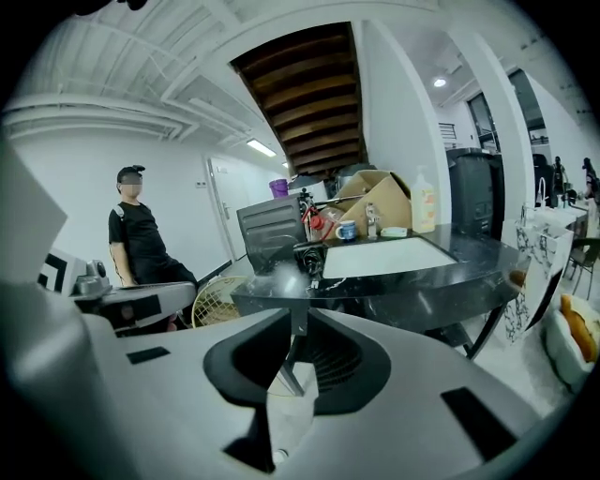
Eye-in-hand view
Input: Give the depth of pixel [216, 177] relative to the camera. (in m) Format: JSON
Output: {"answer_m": 2.23}
Input: is pixel [427, 289] closer than 0.6 m to the camera
Format: JSON
Output: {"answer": true}
Input: What is the distance between the camera and pixel [262, 109]? (in m) Format: JSON
Output: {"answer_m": 1.36}
Input: Depth estimate for pixel [417, 157], please. (in m) Format: JSON
Output: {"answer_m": 0.84}
Input: camera to pixel [186, 209] distance pls
(in m) Format: JSON
Output: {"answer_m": 1.69}
Input: What's the camera depth reading for pixel [319, 136]? (in m) Format: JSON
Output: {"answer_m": 1.92}
Input: what is distance of pixel [338, 146] to the camera
(in m) Format: JSON
Output: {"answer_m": 2.11}
Input: Q: distance between pixel [427, 289] and pixel [338, 146]? (in m) Format: JSON
Output: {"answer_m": 2.53}
